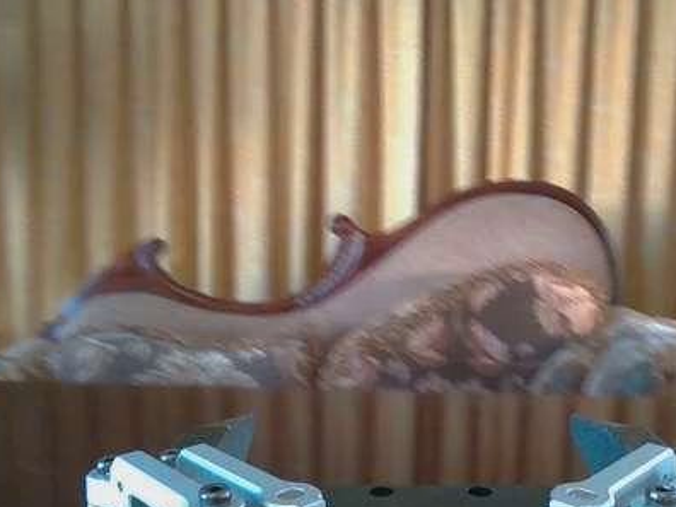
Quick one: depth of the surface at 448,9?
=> Approx. 2.433m
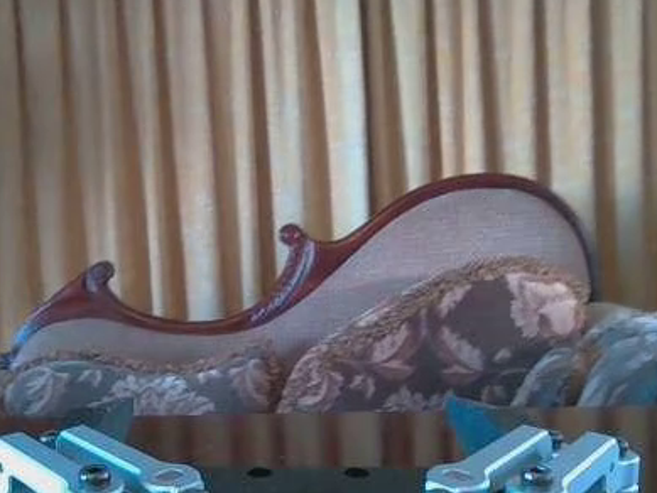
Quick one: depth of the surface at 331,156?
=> Approx. 2.365m
